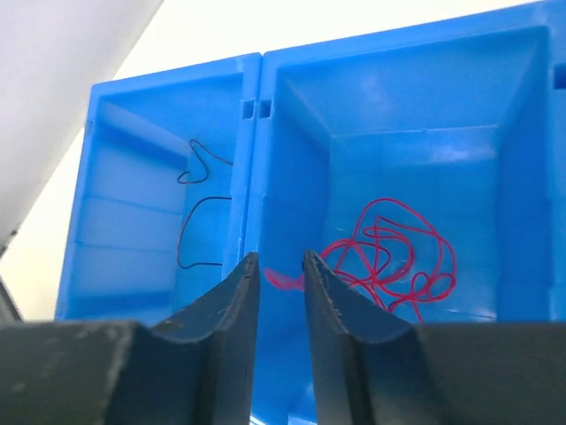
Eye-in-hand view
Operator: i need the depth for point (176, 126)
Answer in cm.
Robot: 29.8 centimeters
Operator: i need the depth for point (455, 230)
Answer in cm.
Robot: 24.8 centimeters
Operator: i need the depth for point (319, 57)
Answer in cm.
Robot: 18.9 centimeters
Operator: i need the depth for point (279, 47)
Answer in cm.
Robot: 33.7 centimeters
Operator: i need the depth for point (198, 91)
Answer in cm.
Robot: 23.4 centimeters
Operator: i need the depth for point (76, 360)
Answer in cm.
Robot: 3.2 centimeters
